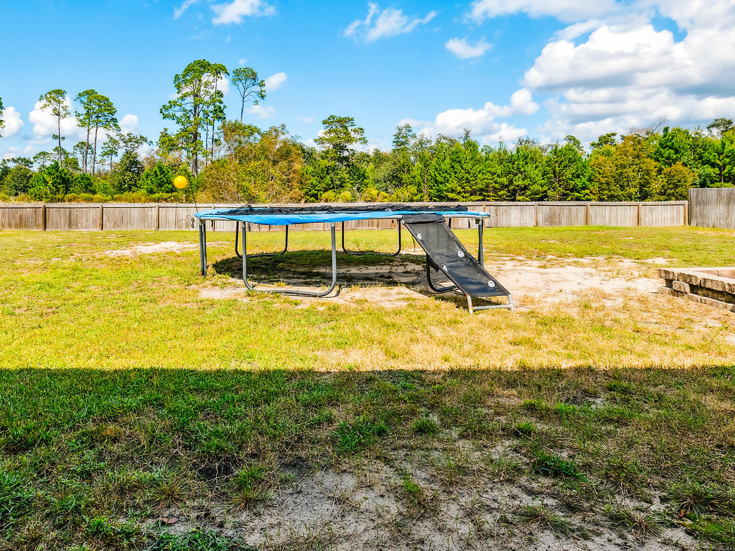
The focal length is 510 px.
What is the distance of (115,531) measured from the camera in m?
1.99

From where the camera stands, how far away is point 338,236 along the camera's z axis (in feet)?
56.8

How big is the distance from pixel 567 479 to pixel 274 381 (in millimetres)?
2040

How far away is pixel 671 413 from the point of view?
2874 millimetres

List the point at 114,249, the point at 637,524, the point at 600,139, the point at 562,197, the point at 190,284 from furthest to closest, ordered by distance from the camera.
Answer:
the point at 600,139 > the point at 562,197 > the point at 114,249 > the point at 190,284 > the point at 637,524

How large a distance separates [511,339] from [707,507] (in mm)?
2610

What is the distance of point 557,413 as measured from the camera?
9.75 ft

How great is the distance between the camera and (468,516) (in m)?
2.05

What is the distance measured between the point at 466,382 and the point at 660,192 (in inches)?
1323

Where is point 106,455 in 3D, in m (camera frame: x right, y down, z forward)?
(-1.27, 0.88, 2.59)

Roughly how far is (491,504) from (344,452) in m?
0.80

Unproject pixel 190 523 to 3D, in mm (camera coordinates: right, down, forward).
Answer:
(-688, 970, 2058)

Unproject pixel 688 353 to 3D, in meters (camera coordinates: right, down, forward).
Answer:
(2.65, 0.65, 4.04)

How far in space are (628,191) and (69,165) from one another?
51288 mm

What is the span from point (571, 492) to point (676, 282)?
213 inches

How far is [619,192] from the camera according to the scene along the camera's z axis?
32.5m

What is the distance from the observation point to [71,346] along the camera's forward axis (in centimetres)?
452

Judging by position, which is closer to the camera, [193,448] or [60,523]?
[60,523]

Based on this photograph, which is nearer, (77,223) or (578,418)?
(578,418)

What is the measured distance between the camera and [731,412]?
2868 millimetres

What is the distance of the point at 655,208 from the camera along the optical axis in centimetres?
2168

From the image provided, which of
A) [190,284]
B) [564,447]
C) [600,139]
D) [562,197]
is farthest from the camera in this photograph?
[600,139]

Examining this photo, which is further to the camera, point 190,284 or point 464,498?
point 190,284
